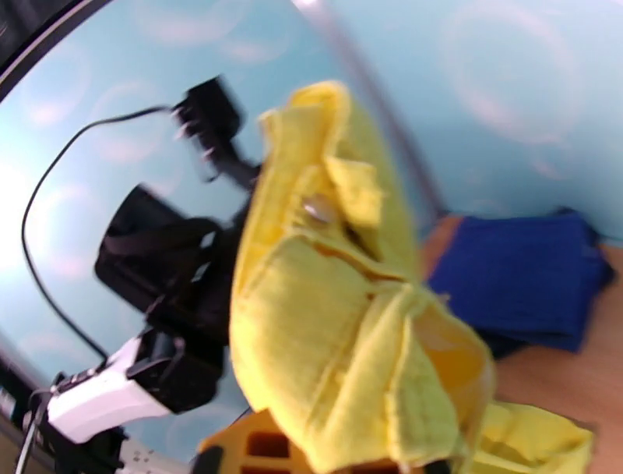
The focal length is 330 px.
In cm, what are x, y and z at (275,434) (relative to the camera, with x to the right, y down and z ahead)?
(-1.0, 4.5, 6.7)

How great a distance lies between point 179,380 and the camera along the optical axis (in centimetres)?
19.4

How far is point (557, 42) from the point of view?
1.031 feet

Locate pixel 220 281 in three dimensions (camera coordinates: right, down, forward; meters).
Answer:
(-0.061, 0.023, 0.196)

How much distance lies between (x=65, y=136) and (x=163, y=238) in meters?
0.564

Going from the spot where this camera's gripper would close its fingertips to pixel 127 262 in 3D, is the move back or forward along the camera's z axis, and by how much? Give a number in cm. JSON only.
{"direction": "forward", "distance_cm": 8.1}

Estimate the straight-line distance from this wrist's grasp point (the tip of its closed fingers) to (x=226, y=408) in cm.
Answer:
80.7

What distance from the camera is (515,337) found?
0.442m

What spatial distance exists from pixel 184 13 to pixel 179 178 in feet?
1.247

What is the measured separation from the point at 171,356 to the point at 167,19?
680 millimetres

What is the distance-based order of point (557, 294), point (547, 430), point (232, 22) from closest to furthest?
point (547, 430)
point (557, 294)
point (232, 22)

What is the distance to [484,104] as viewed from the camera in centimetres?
53.8

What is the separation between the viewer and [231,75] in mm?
606

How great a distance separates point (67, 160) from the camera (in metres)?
0.490

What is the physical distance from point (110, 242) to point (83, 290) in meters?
0.561

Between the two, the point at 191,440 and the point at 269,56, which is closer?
the point at 269,56

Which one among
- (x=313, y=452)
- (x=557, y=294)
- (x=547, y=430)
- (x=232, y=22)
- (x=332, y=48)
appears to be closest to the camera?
(x=313, y=452)

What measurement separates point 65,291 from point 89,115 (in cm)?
37.5

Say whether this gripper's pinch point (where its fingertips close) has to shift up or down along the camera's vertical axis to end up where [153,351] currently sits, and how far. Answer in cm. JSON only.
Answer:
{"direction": "down", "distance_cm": 2.8}

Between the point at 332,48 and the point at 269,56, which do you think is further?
the point at 332,48

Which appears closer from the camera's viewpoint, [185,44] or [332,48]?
[185,44]

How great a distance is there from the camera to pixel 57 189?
49.0cm

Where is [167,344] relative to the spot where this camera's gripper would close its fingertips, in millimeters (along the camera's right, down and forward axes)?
(-106, 19, 108)

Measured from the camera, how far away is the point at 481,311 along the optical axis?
0.500m

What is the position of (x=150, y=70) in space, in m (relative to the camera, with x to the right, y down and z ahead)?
(-0.345, -0.355, 0.526)

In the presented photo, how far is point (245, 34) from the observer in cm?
59.4

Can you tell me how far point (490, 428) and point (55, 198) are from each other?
873 millimetres
